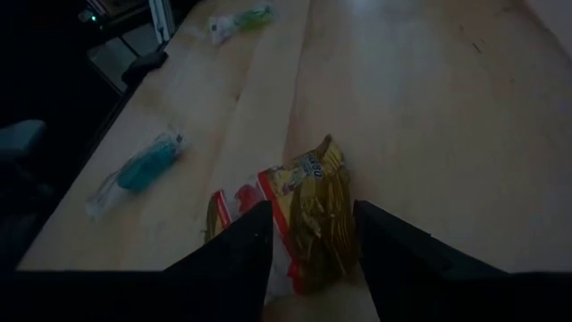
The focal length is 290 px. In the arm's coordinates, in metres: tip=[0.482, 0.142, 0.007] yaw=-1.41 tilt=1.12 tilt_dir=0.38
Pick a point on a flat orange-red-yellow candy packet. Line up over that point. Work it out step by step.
Flat orange-red-yellow candy packet: pixel (304, 210)
Where the gripper would land: (321, 218)
Offset right in the picture ≈ -0.007 m
Offset up in the picture ≈ 0.005 m
Picture right, in the arm's axes = (cos(yaw), sin(yaw)) = (cos(-1.41), sin(-1.41)) = (0.160, -0.987)
Picture up, in the arm's axes = (-sin(yaw), cos(yaw)) = (0.987, 0.160)
Move = offset right × picture right + offset up × picture up = -0.007 × (0.160, -0.987) + 0.005 × (0.987, 0.160) = (0.004, 0.008) m
Goal = tip + move = (0.482, 0.142) + (0.004, 0.008) = (0.486, 0.150) m
Distance to move = √(0.004² + 0.008²) = 0.009 m
Lined up before moving (within 0.02 m)? 0.009 < 0.02, so yes
